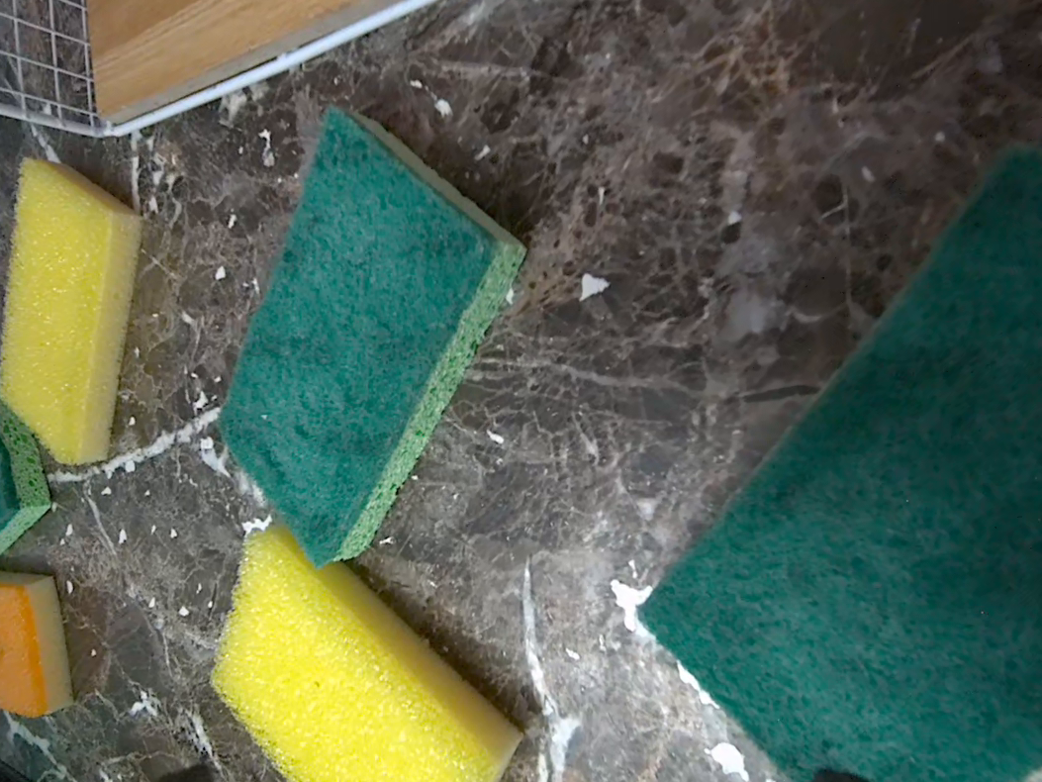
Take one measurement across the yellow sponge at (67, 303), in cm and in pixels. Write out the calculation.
Real size ≈ 11.9 cm
Edge pixels: (50, 452), (83, 178)
Size in the image = √((83 - 50)² + (452 - 178)²) = 276 px
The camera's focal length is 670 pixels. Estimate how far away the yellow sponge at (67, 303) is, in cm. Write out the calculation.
Depth = focal length · real size / size in the image = 670 · 11.9 / 276 = 28.9 cm
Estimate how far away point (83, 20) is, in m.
0.299
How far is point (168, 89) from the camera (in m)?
0.251
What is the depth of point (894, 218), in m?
0.140
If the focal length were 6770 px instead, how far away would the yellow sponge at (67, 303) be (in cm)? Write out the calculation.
Depth = focal length · real size / size in the image = 6770 · 11.9 / 276 = 291.9 cm
